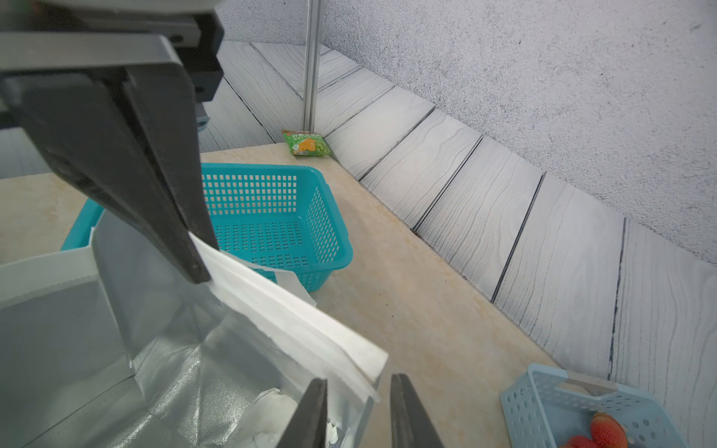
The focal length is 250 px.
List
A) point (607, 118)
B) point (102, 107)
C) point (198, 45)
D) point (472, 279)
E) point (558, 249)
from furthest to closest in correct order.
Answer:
point (472, 279), point (558, 249), point (607, 118), point (198, 45), point (102, 107)

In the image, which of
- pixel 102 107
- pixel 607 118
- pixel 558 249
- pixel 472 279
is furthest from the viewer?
pixel 472 279

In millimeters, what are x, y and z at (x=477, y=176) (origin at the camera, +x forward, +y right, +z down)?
(501, 246, -114)

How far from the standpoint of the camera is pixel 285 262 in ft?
1.538

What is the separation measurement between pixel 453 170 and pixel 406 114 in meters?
0.167

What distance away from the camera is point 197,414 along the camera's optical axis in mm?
293

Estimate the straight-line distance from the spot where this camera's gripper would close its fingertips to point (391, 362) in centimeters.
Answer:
32.2

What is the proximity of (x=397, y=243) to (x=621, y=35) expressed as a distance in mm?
440

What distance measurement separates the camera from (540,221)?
44.7cm

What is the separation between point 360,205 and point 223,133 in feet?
1.418

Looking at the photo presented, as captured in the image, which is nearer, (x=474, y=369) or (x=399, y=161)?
(x=474, y=369)

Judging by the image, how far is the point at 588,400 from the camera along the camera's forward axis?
0.348 meters

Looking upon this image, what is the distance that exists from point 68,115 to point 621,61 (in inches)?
22.02

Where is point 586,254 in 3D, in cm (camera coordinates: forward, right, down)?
(41.2, 38.2, 2.5)

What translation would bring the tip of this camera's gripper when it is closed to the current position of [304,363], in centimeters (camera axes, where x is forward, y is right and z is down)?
(1.2, -2.2, 0.0)

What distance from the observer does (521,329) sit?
1.578ft

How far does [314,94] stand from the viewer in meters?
0.756

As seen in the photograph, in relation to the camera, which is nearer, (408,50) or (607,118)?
(607,118)

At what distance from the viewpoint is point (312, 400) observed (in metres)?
0.078

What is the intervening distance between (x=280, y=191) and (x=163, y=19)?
44.0 cm

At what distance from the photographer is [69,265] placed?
0.514 ft

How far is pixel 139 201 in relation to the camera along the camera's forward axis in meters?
0.089

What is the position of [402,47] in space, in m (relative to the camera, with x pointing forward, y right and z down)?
(0.553, 0.105, -0.392)

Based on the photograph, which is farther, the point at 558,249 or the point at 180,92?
the point at 558,249

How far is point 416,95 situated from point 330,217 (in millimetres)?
340

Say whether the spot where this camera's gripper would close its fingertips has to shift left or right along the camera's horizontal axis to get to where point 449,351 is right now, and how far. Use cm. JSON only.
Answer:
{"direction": "right", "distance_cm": 15.8}

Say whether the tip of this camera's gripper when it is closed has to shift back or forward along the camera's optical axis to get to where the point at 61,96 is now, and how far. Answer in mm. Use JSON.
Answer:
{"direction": "back", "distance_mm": 25}
